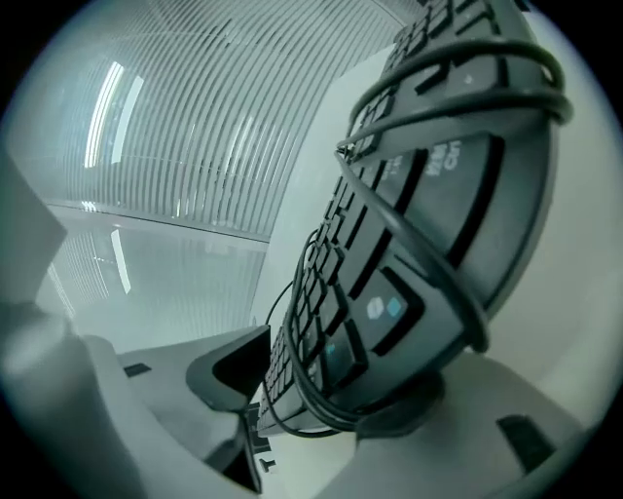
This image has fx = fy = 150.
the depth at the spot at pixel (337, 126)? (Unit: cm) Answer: 18.3 cm.
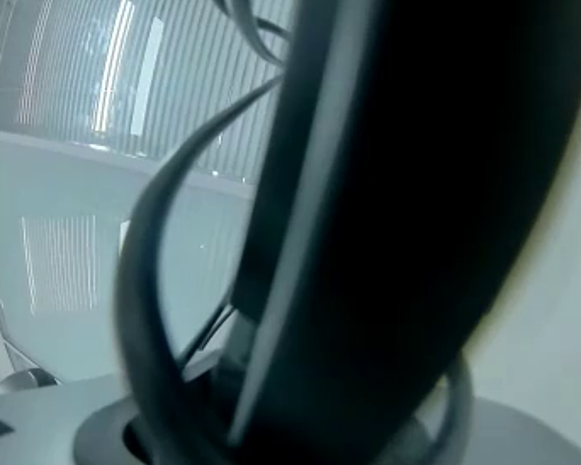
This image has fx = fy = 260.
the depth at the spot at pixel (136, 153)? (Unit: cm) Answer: 54.0 cm.
